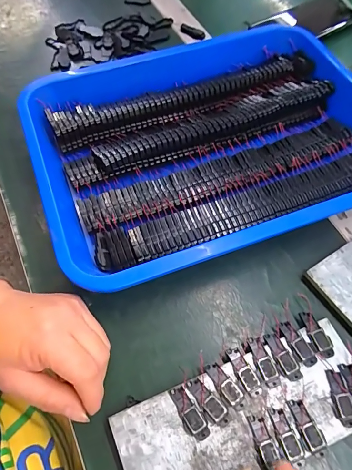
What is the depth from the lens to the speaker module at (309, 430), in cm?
25.1
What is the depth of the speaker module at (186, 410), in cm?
25.2
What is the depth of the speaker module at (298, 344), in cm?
27.8
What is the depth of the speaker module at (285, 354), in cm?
27.3
